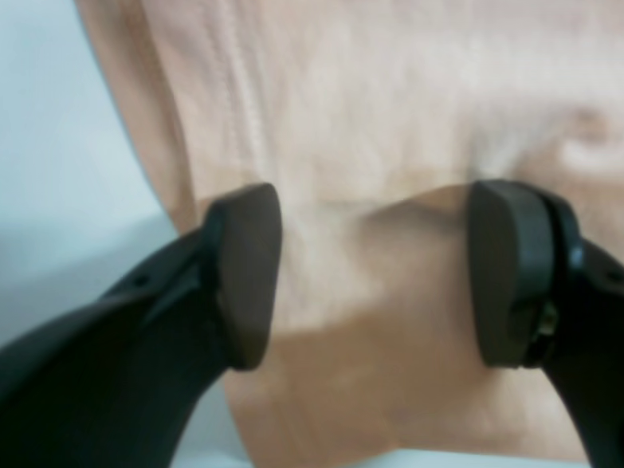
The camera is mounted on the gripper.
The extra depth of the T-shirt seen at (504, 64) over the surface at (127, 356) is 1.5 inches.
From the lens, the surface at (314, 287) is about 5.2 inches away.
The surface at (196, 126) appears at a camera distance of 5.3 inches.
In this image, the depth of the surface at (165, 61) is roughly 5.2 inches.
